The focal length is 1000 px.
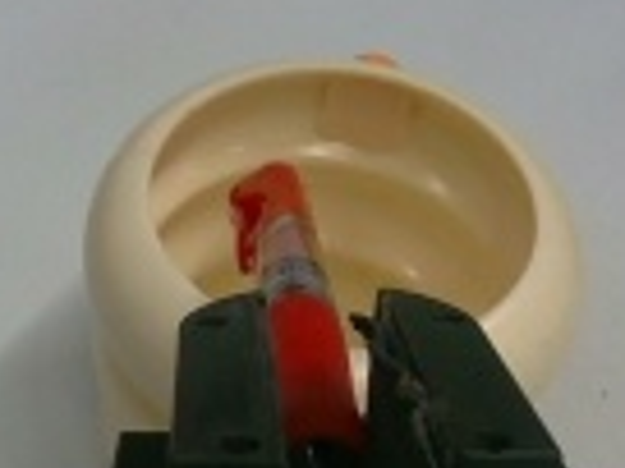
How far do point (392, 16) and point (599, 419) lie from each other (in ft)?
0.628

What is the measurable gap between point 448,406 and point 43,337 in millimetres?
227

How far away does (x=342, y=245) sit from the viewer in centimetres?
26.3

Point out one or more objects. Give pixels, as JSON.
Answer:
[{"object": "red pen", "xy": [296, 314]}, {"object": "cup", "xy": [333, 217]}]

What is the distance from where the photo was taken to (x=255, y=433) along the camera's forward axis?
0.264 ft

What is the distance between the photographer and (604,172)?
366 mm

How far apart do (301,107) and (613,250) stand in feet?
0.483

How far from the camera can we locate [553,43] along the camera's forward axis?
1.352 ft

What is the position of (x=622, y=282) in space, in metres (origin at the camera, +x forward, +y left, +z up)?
(0.332, -0.099, -0.016)

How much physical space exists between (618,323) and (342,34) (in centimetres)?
15.8

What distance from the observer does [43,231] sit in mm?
318

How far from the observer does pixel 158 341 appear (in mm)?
184

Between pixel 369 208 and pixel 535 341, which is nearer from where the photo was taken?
pixel 535 341

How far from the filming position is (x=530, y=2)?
1.407ft

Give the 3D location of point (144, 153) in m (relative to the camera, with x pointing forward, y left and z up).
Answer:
(0.206, 0.035, 0.016)

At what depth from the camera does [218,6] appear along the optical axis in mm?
406
